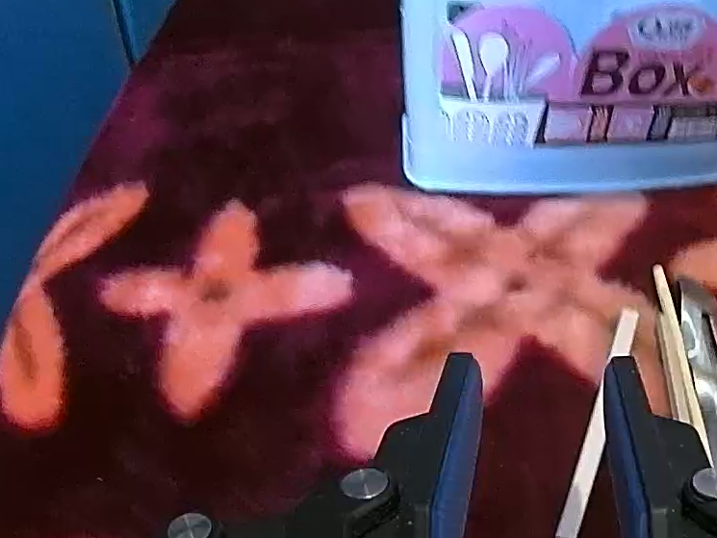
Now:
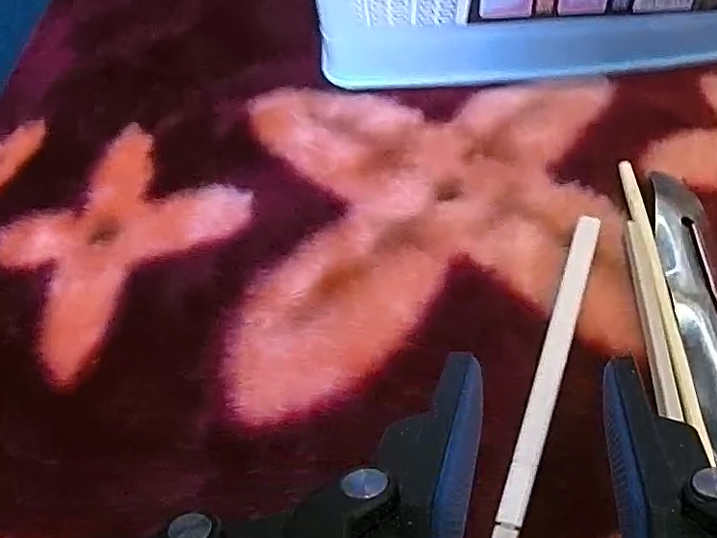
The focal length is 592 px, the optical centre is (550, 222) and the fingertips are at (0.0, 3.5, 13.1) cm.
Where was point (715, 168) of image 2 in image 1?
out of view
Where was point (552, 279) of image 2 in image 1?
[601, 357]
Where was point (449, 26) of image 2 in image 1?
[519, 146]
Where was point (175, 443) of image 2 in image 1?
[286, 471]
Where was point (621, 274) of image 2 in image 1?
[653, 356]
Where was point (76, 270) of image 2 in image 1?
[192, 323]
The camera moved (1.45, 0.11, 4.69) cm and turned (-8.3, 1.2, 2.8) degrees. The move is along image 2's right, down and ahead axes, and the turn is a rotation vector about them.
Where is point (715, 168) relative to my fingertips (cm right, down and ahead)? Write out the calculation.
Same point in image 1: out of view, so can't triangulate
Depth ≈ 19.8 cm
Right of the camera ≈ 5.7 cm
Down from the camera ≈ -1.8 cm
Offset = (right, down, depth) - fingertips = (5.7, -1.8, 19.8) - (0.0, 3.5, 13.1) = (5.7, -5.3, 6.7) cm
Would closing now pinch that exact spot? no
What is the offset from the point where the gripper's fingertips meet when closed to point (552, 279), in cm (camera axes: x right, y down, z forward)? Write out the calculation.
Same point in image 1: (601, 357)
Lens distortion: small
Corrected for the turn = (601, 357) rotated by (8.3, -1.2, -2.8) degrees = (592, 267)
Disparity in x = 592 - 552 = 40 px
Pixels from centre = 592 - 550 = 42 px
Depth = (focal length * move right - pixels from centre * move ahead) / disparity = (592 * 1.45 - 42 * 4.69) / 40 = (858.4 - 196.98) / 40 = 661.42 / 40 = 16.5 cm
Right of the camera = (x - centre x) * depth / focal length = (552 - 550) * 16.5 / 592 = 0.1 cm
Down from the camera = (y - centre y) * depth / focal length = (279 - 222) * 16.5 / 592 = 1.6 cm
Offset = (right, down, depth) - fingertips = (0.1, 1.6, 16.5) - (0.0, 3.5, 13.1) = (0.1, -1.9, 3.4) cm
Would closing now pinch that exact spot? no
